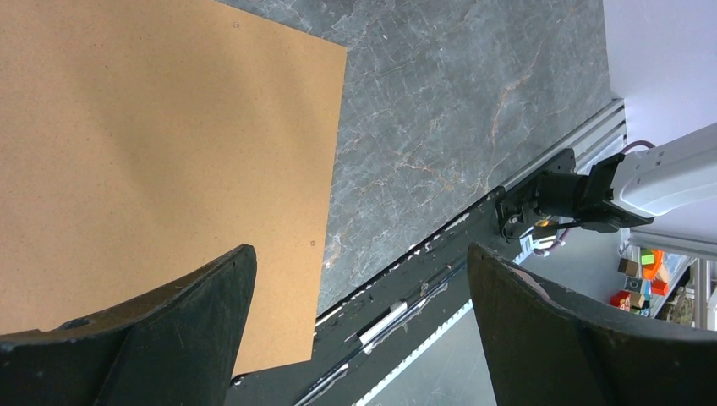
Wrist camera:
Prompt: Tell me the distance between the camera and the surface at x=101, y=143.
Response: Around 24.7 cm.

Prompt: please estimate depth for the surface at x=282, y=125
Response: Around 31.5 cm.

Prompt: Let me know whether the surface at x=184, y=38 is farther from the camera than 15 cm.
Response: Yes.

